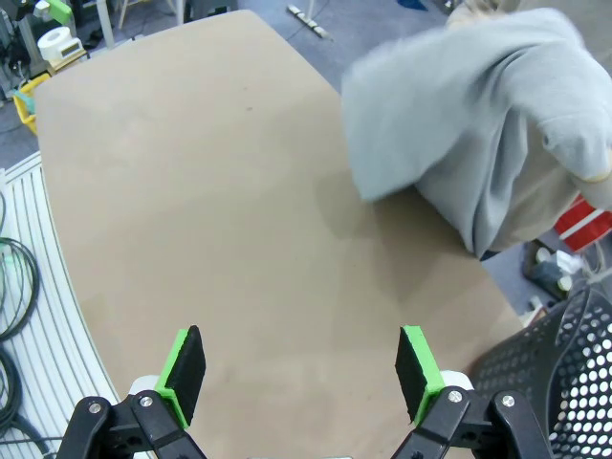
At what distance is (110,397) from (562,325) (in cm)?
67.9

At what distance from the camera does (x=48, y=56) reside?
4.055ft

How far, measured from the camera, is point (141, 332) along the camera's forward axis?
1.392 ft

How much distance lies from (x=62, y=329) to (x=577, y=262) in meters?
2.487

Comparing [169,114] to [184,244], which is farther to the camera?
[169,114]

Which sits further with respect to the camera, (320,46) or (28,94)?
(320,46)

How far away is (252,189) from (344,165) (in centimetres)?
16.6

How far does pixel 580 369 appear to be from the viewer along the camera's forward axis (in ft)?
1.233

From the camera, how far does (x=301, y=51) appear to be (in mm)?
1973

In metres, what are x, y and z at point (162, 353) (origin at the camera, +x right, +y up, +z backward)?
(-0.191, -0.147, -0.418)

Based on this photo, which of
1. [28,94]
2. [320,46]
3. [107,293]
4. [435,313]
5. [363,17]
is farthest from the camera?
[363,17]

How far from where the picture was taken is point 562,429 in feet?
1.211

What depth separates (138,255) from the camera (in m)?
0.466

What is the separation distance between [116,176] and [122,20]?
236.2 centimetres

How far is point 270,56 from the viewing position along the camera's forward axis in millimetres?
687

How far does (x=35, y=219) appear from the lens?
59.2 cm

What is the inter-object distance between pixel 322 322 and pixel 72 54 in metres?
1.845

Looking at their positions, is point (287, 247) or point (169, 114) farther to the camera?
point (169, 114)

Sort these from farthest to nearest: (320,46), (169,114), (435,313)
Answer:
(320,46)
(169,114)
(435,313)

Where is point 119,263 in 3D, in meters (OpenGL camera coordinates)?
(-0.272, -0.031, -0.456)

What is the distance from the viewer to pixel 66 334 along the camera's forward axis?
0.519m

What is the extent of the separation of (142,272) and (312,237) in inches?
10.08

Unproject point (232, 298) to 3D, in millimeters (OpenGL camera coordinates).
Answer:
(-100, -78, -465)
